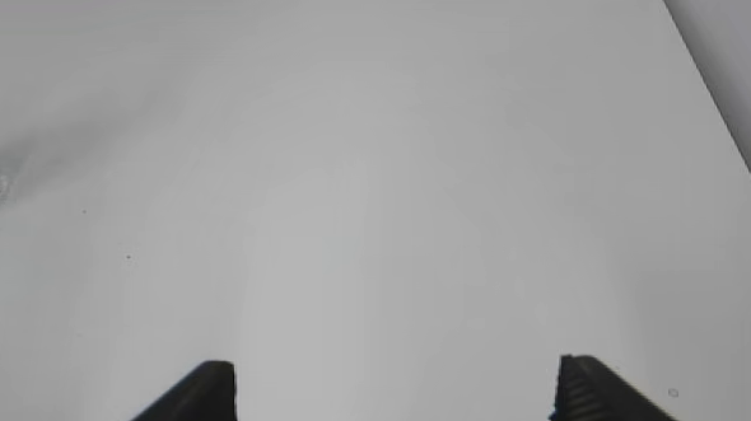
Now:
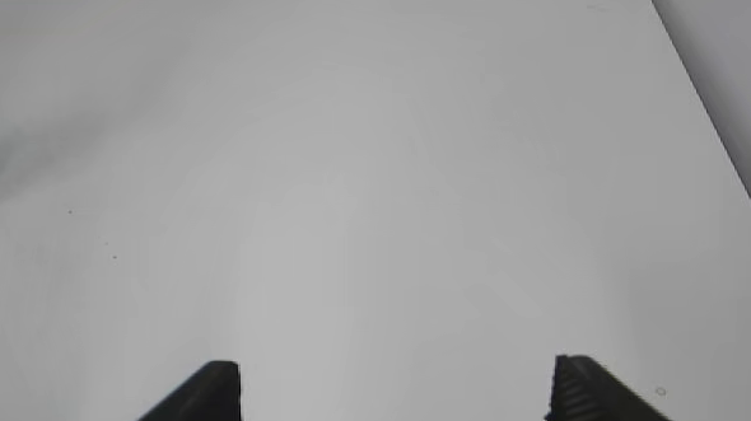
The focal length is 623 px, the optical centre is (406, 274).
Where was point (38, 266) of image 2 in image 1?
[50, 266]
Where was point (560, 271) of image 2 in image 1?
[569, 271]
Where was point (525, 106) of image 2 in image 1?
[533, 105]
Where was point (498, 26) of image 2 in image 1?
[507, 25]
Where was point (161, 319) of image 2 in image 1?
[170, 319]
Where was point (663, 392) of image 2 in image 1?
[673, 393]
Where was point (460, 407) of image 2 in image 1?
[467, 407]
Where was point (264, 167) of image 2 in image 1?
[272, 167]
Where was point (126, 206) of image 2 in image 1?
[136, 207]
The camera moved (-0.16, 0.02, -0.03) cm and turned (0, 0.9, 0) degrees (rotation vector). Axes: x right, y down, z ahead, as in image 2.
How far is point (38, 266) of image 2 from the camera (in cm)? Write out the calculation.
Same point in image 1: (50, 266)
Lens distortion: small
Corrected for the turn = (50, 266) rotated by (0, -0.9, 0) degrees = (37, 266)
Disparity in x = 37 - 38 = -1 px, too small to triangulate
Depth by eye ~ 42.4 cm
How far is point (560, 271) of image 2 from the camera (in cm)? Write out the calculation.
Same point in image 1: (569, 271)
Lens distortion: small
Corrected for the turn = (569, 271) rotated by (0, -0.9, 0) degrees = (559, 271)
Disparity in x = 559 - 560 = -1 px, too small to triangulate
Depth by eye ~ 44.7 cm
